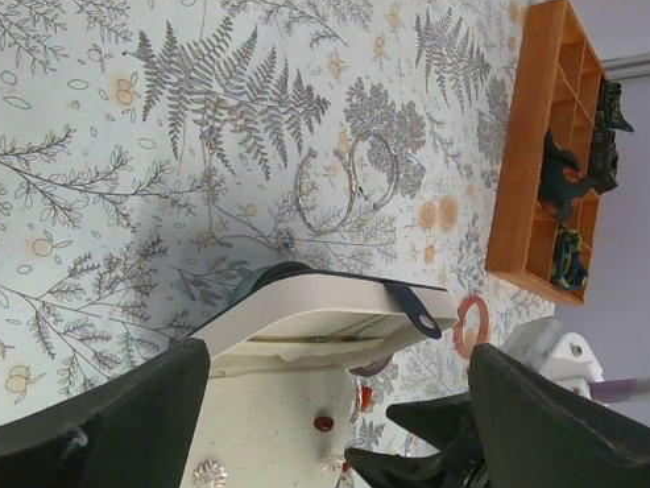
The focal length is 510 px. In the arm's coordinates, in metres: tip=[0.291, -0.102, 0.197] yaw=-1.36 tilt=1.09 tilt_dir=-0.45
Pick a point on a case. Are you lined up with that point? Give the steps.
Case: pixel (284, 346)
Where the gripper would land if it went straight down: (68, 298)
Error right in the picture: about 0.107 m
Error up in the picture: about -0.036 m
Picture right, in the arm's axes = (cos(yaw), sin(yaw)) = (cos(-1.36), sin(-1.36)) = (0.209, -0.978)
Picture up, in the arm's axes = (-sin(yaw), cos(yaw)) = (0.978, 0.209)
Move = error right * picture right + error up * picture up = 0.107 * (0.209, -0.978) + (-0.036) * (0.978, 0.209) = (-0.013, -0.112) m
Goal = tip + move = (0.291, -0.102) + (-0.013, -0.112) = (0.278, -0.214) m
Distance to move = sqrt((-0.013)^2 + (-0.112)^2) = 0.113 m
Lined up (within 0.02 m)? 0.113 >= 0.02, so no
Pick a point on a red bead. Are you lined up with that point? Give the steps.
Red bead: pixel (325, 424)
Where the gripper would land if it went straight down: (68, 298)
Error right in the picture: about 0.160 m
Error up in the picture: about -0.105 m
Picture right, in the arm's axes = (cos(yaw), sin(yaw)) = (cos(-1.36), sin(-1.36)) = (0.209, -0.978)
Picture up, in the arm's axes = (-sin(yaw), cos(yaw)) = (0.978, 0.209)
Move = error right * picture right + error up * picture up = 0.160 * (0.209, -0.978) + (-0.105) * (0.978, 0.209) = (-0.069, -0.178) m
Goal = tip + move = (0.291, -0.102) + (-0.069, -0.178) = (0.222, -0.280) m
Distance to move = sqrt((-0.069)^2 + (-0.178)^2) = 0.191 m
Lined up (within 0.02 m)? 0.191 >= 0.02, so no
